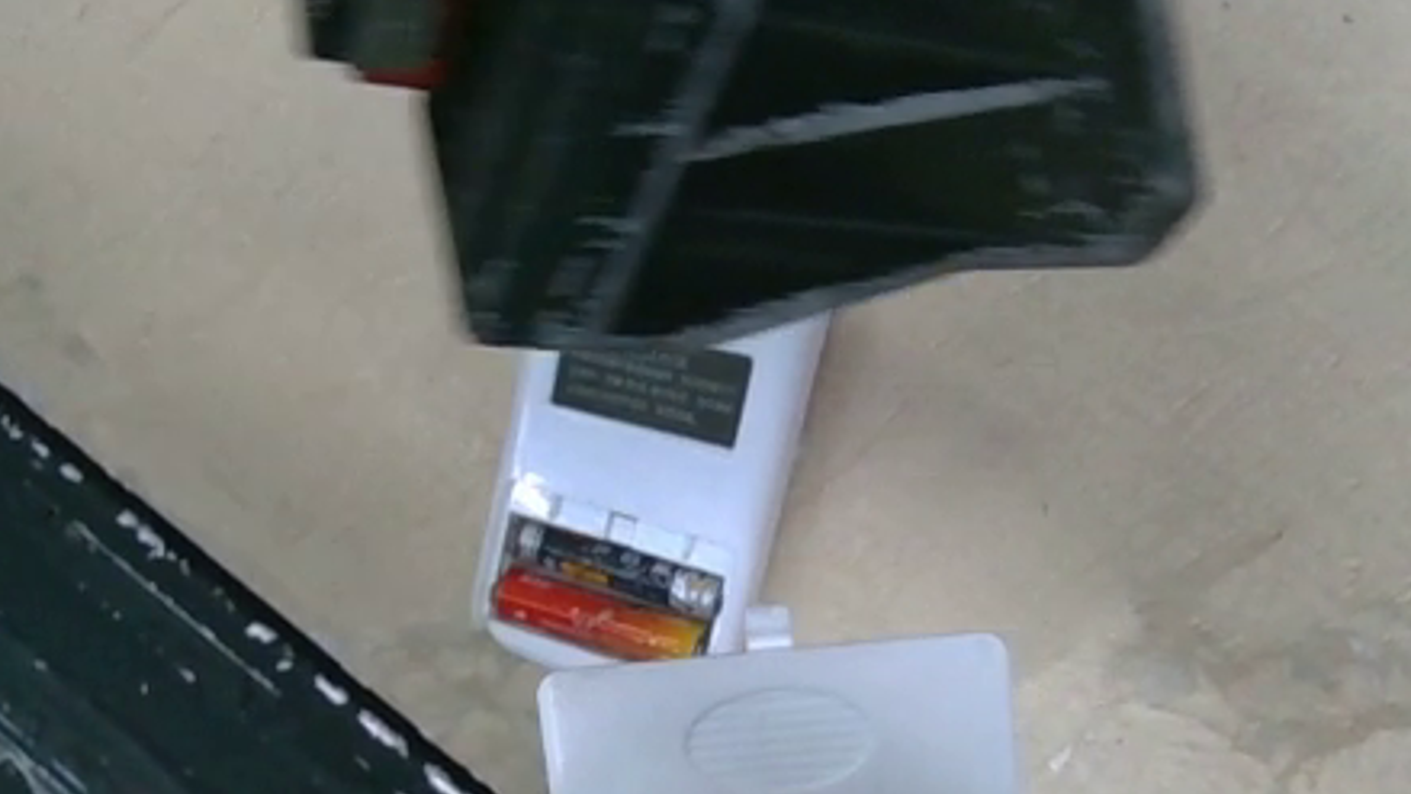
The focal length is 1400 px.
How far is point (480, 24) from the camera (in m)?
0.11
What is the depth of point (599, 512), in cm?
26.2
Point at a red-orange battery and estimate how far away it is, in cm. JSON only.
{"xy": [596, 602], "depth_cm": 26.6}
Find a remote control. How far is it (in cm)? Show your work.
Location: (670, 454)
Endpoints: (499, 469), (780, 505)
Span in pixels = √((780 − 499)² + (505 − 469)²) = 283 px
Real span ≈ 5.5 cm
Distance from the camera = focal length × real span ÷ span in pixels = 1400 × 5.5 ÷ 283 = 27.2 cm
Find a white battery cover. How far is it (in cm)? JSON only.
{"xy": [782, 792], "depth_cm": 14.4}
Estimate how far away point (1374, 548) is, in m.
0.24
